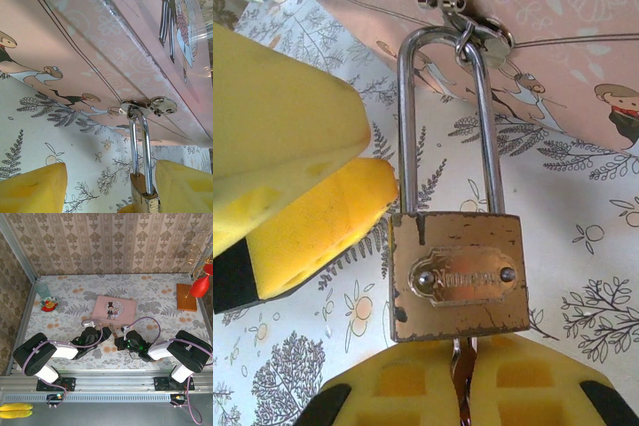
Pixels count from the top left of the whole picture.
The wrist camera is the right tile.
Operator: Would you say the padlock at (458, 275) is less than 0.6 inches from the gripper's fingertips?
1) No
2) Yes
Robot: 1
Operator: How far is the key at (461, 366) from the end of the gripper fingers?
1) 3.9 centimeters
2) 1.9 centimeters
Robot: 2
